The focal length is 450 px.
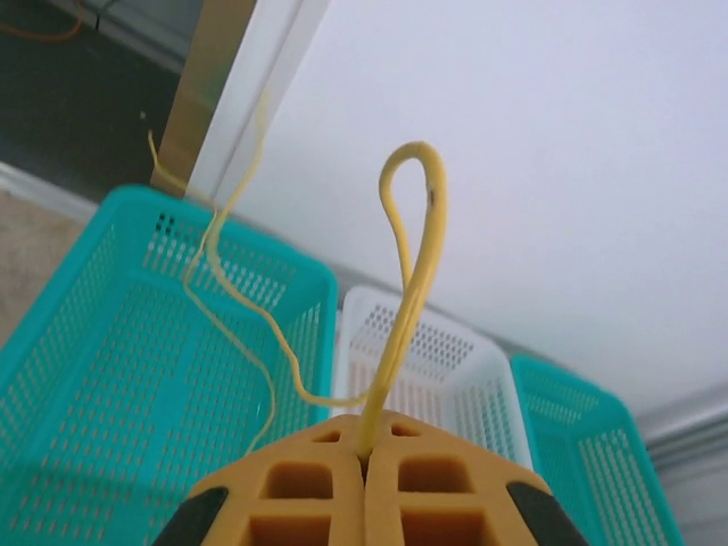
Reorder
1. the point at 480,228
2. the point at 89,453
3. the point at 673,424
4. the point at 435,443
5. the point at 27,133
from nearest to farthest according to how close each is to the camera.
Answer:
the point at 435,443 < the point at 89,453 < the point at 480,228 < the point at 673,424 < the point at 27,133

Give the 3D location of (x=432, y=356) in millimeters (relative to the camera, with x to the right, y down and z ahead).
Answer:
(104, 123, 631)

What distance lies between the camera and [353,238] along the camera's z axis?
0.641 m

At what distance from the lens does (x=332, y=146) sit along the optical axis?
542 millimetres

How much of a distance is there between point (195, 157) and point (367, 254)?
271 mm

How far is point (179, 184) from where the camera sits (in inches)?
23.48

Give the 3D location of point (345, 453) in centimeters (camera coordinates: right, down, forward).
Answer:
(-0.2, 3.0, 7.2)

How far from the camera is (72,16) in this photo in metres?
1.846

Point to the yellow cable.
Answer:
[410, 262]

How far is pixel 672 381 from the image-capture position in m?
0.804

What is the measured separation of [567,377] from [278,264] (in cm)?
47.1

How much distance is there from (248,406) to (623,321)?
22.91 inches

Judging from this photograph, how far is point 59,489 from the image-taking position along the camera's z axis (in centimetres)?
36.4

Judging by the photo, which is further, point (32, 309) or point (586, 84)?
point (586, 84)

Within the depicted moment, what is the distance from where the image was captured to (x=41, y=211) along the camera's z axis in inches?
19.99

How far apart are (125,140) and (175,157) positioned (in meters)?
1.240

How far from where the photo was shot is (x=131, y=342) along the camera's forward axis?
1.531ft

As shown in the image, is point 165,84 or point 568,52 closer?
point 568,52
